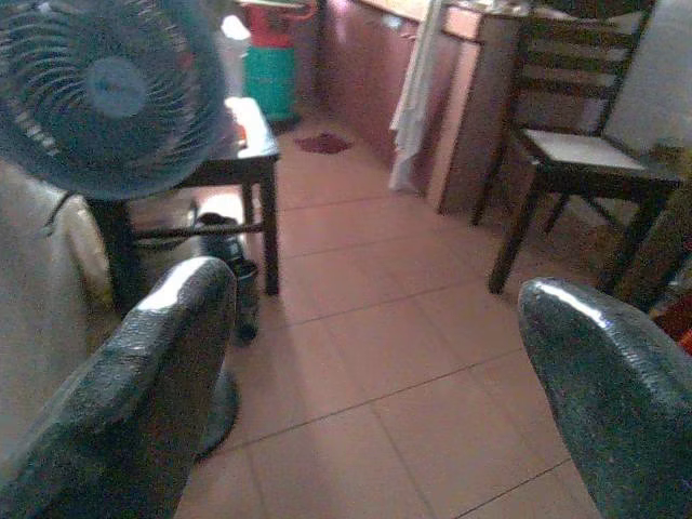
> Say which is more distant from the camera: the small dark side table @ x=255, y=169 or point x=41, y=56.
the small dark side table @ x=255, y=169
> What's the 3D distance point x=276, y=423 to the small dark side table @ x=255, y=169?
~52.8 centimetres
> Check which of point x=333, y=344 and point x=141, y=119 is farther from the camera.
point x=333, y=344
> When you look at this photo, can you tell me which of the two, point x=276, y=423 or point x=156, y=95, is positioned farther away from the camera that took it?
point x=276, y=423
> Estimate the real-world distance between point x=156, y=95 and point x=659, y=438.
~52.5 centimetres
